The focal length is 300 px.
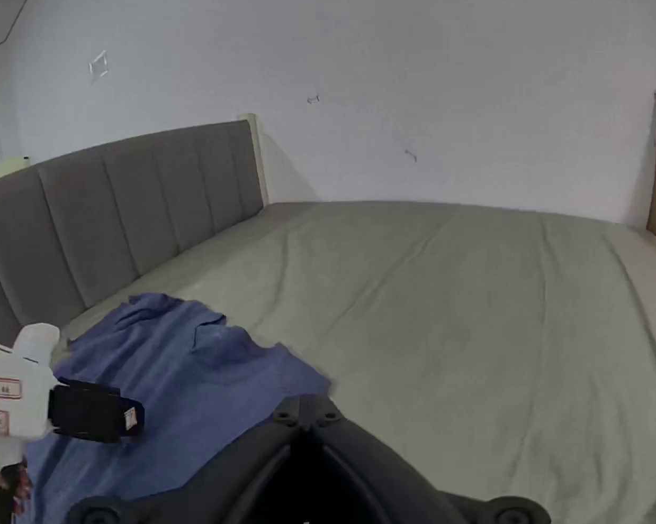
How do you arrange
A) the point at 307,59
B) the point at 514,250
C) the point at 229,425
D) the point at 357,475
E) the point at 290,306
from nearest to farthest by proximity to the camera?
the point at 357,475 < the point at 229,425 < the point at 290,306 < the point at 514,250 < the point at 307,59

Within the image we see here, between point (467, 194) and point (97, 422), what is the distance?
3.511 ft

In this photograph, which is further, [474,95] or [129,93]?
[129,93]

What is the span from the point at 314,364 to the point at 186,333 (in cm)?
21.4

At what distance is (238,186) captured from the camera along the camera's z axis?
3.316 ft

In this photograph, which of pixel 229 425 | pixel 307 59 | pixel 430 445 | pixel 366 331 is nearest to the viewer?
pixel 430 445

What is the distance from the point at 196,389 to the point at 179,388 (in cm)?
2.6

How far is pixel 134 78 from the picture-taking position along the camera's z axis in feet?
3.866

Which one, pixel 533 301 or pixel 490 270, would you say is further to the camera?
pixel 490 270

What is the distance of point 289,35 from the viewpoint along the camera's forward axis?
887 mm

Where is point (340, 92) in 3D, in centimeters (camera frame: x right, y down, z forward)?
(4.9, -58.6, 93.5)

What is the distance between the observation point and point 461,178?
0.920 meters

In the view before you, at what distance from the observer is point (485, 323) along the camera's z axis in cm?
38.7

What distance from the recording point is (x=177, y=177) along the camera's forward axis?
0.757 metres

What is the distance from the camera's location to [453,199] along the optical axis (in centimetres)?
95.9

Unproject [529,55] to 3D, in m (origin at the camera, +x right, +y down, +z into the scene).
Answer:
(0.633, -0.640, 0.651)

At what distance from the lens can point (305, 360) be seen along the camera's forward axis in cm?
36.1

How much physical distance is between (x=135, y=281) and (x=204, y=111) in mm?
866

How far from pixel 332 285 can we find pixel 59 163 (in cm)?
63.4

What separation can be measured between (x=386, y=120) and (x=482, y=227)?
0.476 metres

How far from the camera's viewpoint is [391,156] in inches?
38.50

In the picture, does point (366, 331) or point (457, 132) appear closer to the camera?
point (366, 331)

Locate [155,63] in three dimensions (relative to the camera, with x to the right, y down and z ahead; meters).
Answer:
(-0.821, -0.990, 1.103)
